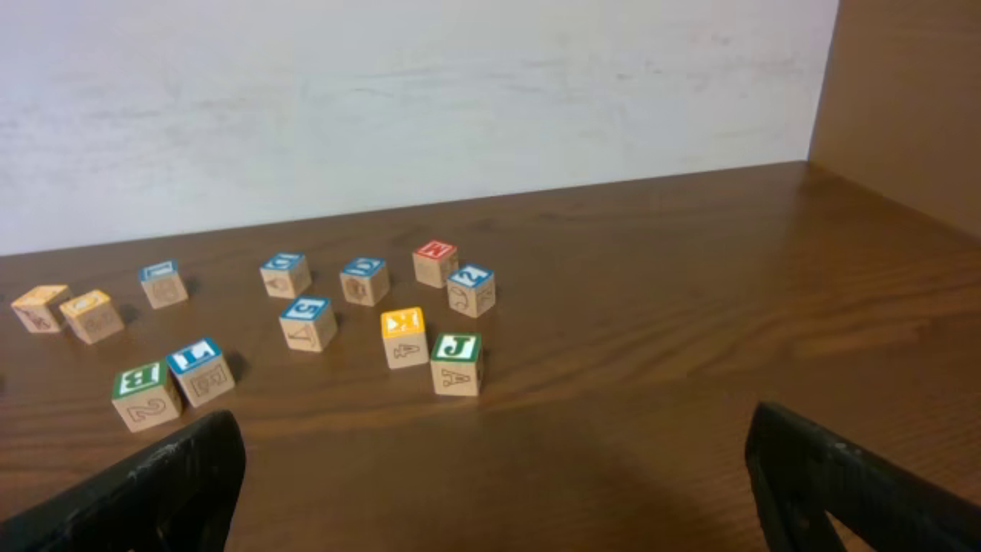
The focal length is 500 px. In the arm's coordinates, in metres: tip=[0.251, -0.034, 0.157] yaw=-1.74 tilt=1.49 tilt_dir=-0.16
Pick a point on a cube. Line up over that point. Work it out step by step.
Cube: pixel (147, 404)
Spot straight below the gripper: below the image
Gap right in the image ≈ -0.233 m
Gap up in the image ≈ 0.170 m
Image right, in the arm's axes = (cos(yaw), sin(yaw)) = (cos(-1.74), sin(-1.74)) = (-0.168, -0.986)
Image up, in the arm's axes = (-sin(yaw), cos(yaw)) = (0.986, -0.168)
Move = gap right * image right + gap up * image up = -0.233 * (-0.168, -0.986) + 0.170 * (0.986, -0.168) = (0.207, 0.201) m
Goal = tip + move = (0.251, -0.034) + (0.207, 0.201) = (0.458, 0.167) m
Distance to move = sqrt(0.207^2 + 0.201^2) = 0.289 m
Lined up before moving (within 0.02 m)? 0.289 >= 0.02, so no
